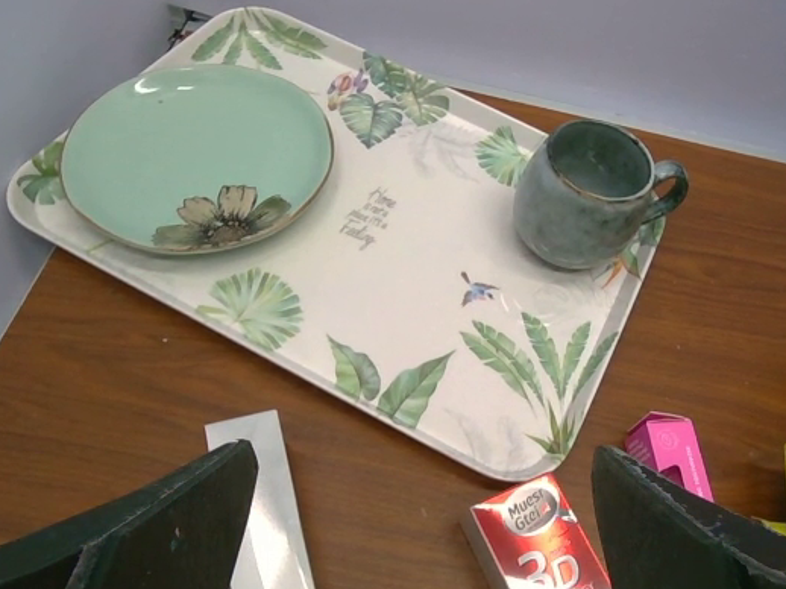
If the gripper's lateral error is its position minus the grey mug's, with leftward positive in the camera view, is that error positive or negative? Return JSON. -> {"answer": "positive"}
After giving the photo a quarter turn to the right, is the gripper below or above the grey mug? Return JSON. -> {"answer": "above"}
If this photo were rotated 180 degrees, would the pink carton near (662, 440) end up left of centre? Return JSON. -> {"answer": "yes"}
